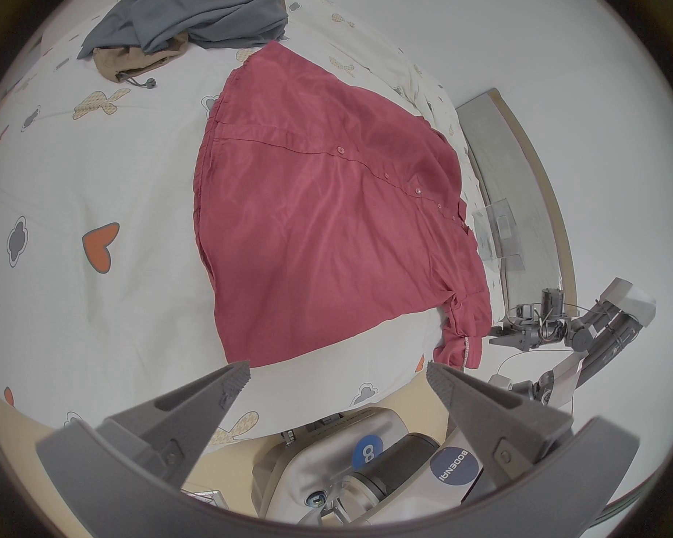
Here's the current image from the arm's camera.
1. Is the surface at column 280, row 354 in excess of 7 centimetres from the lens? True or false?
true
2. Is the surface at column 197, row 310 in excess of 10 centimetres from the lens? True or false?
true
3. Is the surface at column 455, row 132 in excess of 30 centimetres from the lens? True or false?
true
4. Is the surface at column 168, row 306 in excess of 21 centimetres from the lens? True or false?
false
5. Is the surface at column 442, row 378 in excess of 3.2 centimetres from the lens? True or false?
true
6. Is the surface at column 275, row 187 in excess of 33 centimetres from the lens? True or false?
false
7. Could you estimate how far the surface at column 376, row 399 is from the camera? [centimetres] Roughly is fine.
approximately 23 centimetres
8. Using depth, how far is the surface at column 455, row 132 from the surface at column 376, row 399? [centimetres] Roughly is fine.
approximately 96 centimetres
